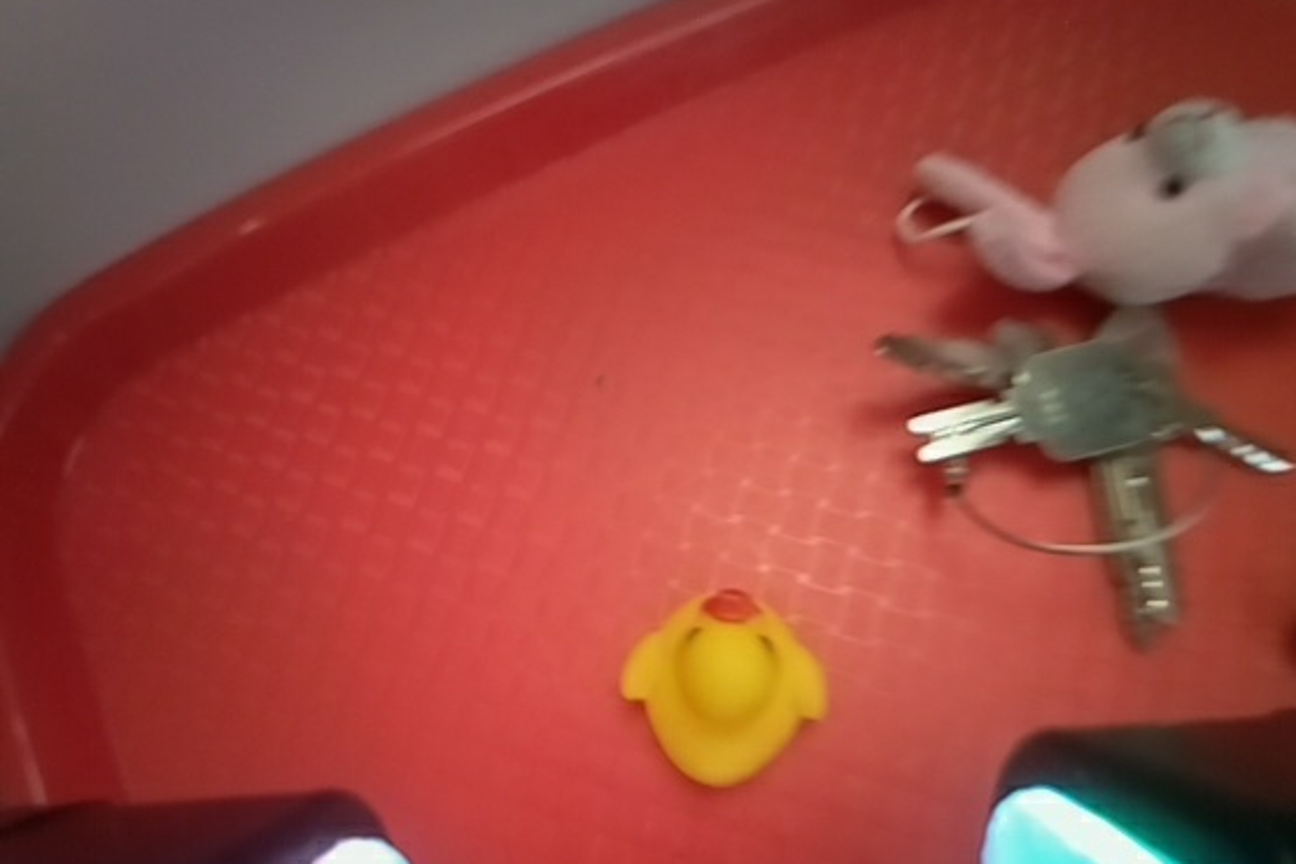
**Question:** Before I pick it up, is the yellow duck wider than 0.62 inches?
**Answer:** yep

**Question:** distance camera the yellow duck
Reply in plain English.
**Answer:** Around 5 inches.

**Question:** Estimate the camera's range to the red tray. Reply in plain English.
**Answer:** Its depth is about 6 inches.

**Question:** what is distance of the pink plush toy to the camera
Reply in plain English.
**Answer:** The pink plush toy sits about 5 inches away.

**Question:** Estimate the real-world distance between the yellow duck located at [728, 685] and the pink plush toy located at [1208, 199]. Reply in plain English.
**Answer:** Roughly 5 inches in a straight line.

